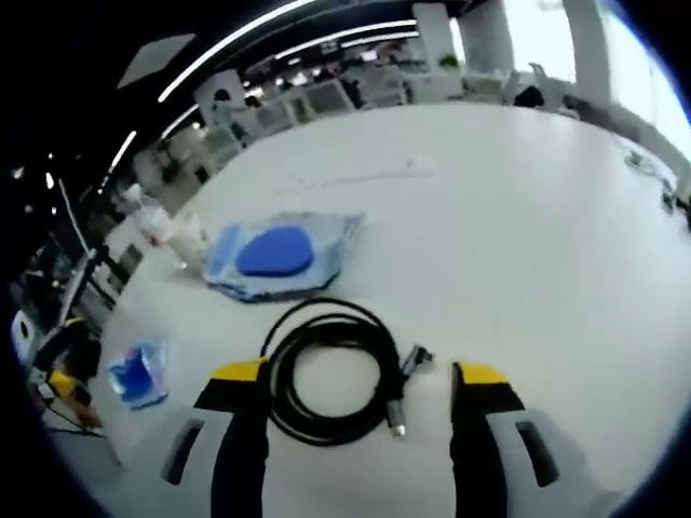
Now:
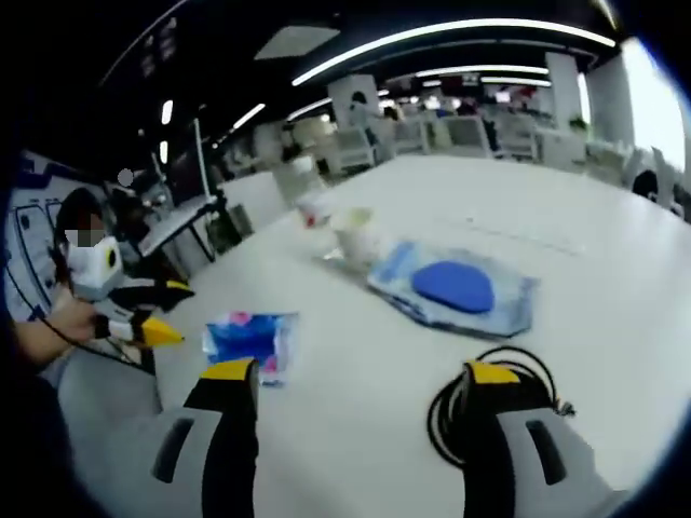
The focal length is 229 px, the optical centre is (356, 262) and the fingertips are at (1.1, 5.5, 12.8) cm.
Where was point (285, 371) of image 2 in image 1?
[163, 385]
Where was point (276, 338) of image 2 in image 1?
[145, 359]
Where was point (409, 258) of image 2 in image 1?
[237, 241]
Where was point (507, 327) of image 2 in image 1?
[321, 277]
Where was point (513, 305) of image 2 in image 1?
[328, 252]
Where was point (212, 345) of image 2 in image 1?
[118, 385]
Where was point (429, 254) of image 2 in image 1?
[252, 230]
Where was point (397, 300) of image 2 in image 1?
[224, 287]
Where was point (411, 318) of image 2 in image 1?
[238, 300]
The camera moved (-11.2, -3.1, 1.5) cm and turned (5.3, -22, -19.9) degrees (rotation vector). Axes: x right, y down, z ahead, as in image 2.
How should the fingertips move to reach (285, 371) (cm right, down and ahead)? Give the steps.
Same point in image 1: (163, 385)
Lens distortion: large, but it mostly cancels out here
Without the rotation = (163, 385) rotated by (-5.3, 22, 19.9) degrees = (250, 335)
Disparity in y = 335 - 371 = -36 px
Pixels from centre = 335 - 262 = 73 px
Depth = (focal length * move down - pixels from centre * move ahead) / disparity = (229 * (-3.1) - 73 * 1.5) / (-36) = (-709.9 - 109.5) / (-36) = -819.4 / (-36) = 22.8 cm
Right of the camera: about -8.0 cm
Down from the camera: about 12.2 cm
From the fingertips = (right, down, depth) - fingertips = (-8.0, 12.2, 22.8) - (1.1, 5.5, 12.8) = (-9.1, 6.7, 10.0) cm
Between the fingers? no
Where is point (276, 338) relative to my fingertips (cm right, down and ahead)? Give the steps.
Same point in image 1: (145, 359)
Lens distortion: too large to triangulate
Depth: about 22.6 cm
Right of the camera: about -8.5 cm
Down from the camera: about 8.1 cm
From the fingertips = (right, down, depth) - fingertips = (-8.5, 8.1, 22.6) - (1.1, 5.5, 12.8) = (-9.6, 2.6, 9.8) cm
Between the fingers? no
